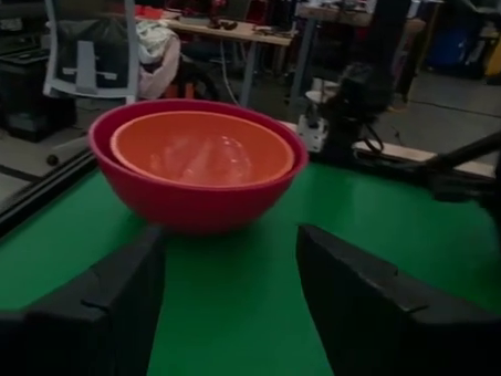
**How much more must the gripper move forward for its fingers to be level with the red bowl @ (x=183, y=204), in centimeters? A rough figure will do. Leave out the unit.**
21

**Lateral offset direction of the red bowl relative to the TCP: left or right?**
left

